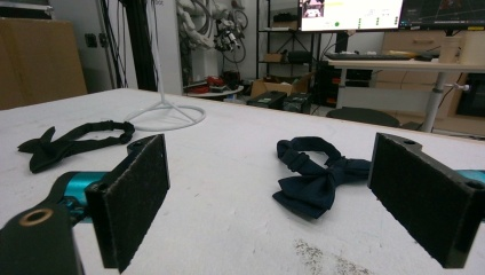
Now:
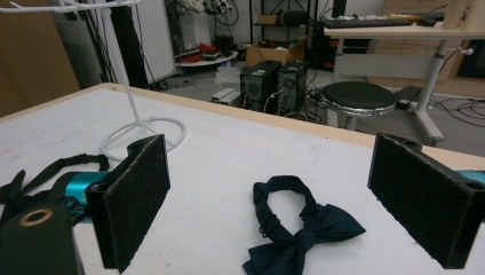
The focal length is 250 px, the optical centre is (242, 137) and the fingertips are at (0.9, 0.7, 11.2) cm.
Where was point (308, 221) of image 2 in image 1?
[335, 162]
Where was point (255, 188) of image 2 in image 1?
[279, 145]
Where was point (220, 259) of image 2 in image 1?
[249, 192]
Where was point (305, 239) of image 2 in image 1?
[334, 172]
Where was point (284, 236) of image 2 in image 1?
[313, 169]
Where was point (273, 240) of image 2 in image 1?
[303, 173]
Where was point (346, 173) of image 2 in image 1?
[364, 142]
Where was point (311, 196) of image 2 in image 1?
[336, 149]
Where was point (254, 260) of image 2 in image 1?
[285, 188]
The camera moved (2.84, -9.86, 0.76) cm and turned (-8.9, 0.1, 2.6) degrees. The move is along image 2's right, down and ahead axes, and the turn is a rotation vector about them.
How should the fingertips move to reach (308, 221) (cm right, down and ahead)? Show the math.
Same point in image 1: (335, 162)
Lens distortion: small
With the camera's turn undone = (335, 162) rotated by (8.9, -0.1, -2.6) degrees = (334, 119)
Disparity in y = 119 - 221 = -102 px
Pixels from centre = 119 - 137 = -18 px
Depth = (focal length × move down - pixels from centre × move ahead) / disparity = (250 × (-9.86) - (-18) × 0.76) / (-102) = (-2465 - (-13.68)) / (-102) = -2451.32 / (-102) = 24.0 cm
Right of the camera ≈ 6.4 cm
Down from the camera ≈ 8.2 cm
Offset = (right, down, depth) - fingertips = (6.4, 8.2, 24.0) - (0.9, 0.7, 11.2) = (5.5, 7.5, 12.8) cm
If I closed now, would that point be between the fingertips? no
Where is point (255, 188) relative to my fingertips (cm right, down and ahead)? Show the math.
Same point in image 1: (279, 145)
Lens distortion: small
With the camera's turn undone = (279, 145) rotated by (8.9, -0.1, -2.6) degrees = (278, 104)
Disparity in y = 104 - 188 = -84 px
Pixels from centre = 104 - 137 = -33 px
Depth = (focal length × move down - pixels from centre × move ahead) / disparity = (250 × (-9.86) - (-33) × 0.76) / (-84) = (-2465 - (-25.08)) / (-84) = -2439.92 / (-84) = 29.0 cm
Right of the camera = (x - centre x) × depth / focal length = (255 - 242) × 29.0 / 250 = 1.5 cm
Down from the camera = (y - centre y) × depth / focal length = (188 - 137) × 29.0 / 250 = 5.9 cm
Offset = (right, down, depth) - fingertips = (1.5, 5.9, 29.0) - (0.9, 0.7, 11.2) = (0.6, 5.2, 17.8) cm
If I closed now, would that point be between the fingertips? no
